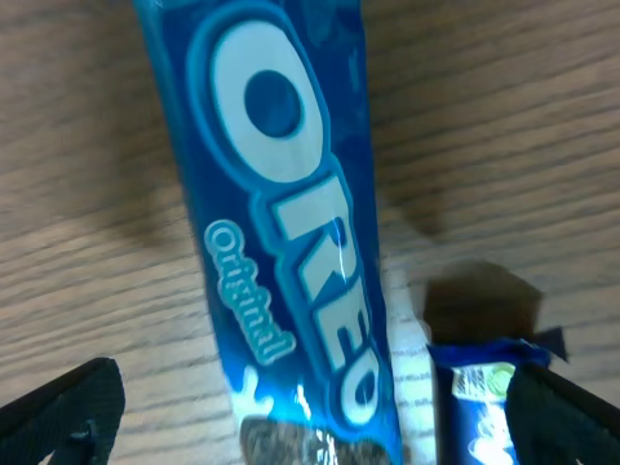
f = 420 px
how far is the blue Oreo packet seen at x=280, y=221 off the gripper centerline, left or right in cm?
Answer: 0.5 cm left, more or less.
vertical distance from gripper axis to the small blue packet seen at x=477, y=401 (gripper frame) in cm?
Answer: Around 2.6 cm down, I think.
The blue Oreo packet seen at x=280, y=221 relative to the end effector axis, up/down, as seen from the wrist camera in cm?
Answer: Target offset 3.8 cm up.
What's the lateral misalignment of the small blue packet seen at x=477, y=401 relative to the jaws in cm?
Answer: About 5.0 cm right.
